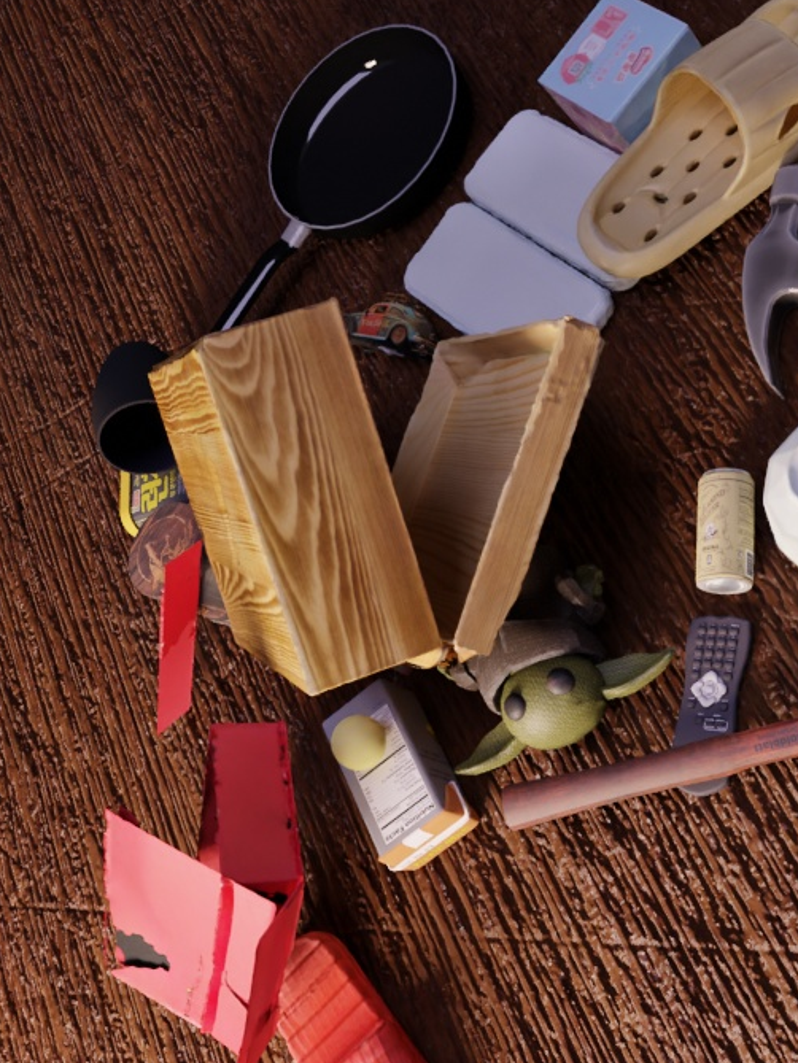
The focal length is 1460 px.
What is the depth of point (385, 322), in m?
1.200
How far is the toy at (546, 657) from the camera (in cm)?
103.4
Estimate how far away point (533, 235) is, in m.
1.161
